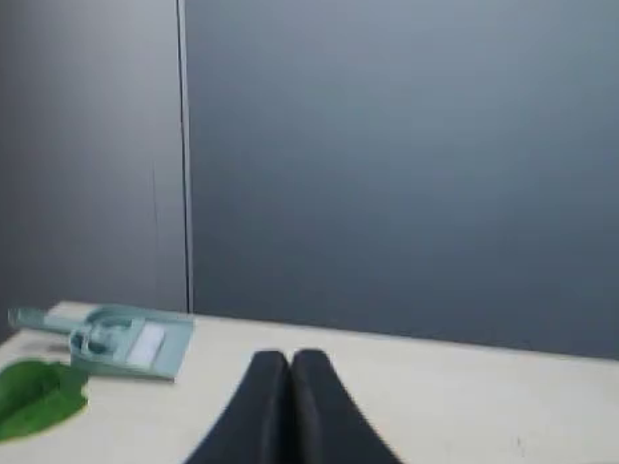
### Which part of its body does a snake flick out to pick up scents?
A snake flicks out its tongue to pick up scents.

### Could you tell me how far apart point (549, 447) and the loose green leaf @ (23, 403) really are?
Estimated: 42.5 cm.

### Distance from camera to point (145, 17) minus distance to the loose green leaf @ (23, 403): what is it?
Point (145, 17) is 44.3 cm farther back.

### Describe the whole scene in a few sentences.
A pale tabletop stands in front of plain grey panels. On the left side of the table are a flat mint-coloured object with a white patch and a green leaf. Dark gripper fingers reach in from the bottom of the view.

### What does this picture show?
It shows a gripper facing a mostly empty, light-coloured table with a couple of items on the left and a grey background.

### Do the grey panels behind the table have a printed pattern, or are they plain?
They are plain, with no printed pattern.

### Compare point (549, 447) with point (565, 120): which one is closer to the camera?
point (549, 447)

